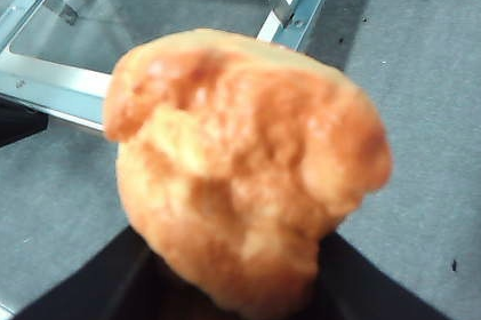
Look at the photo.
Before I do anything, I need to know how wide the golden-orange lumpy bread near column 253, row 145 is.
about 4.5 cm
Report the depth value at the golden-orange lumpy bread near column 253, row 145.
about 8.1 cm
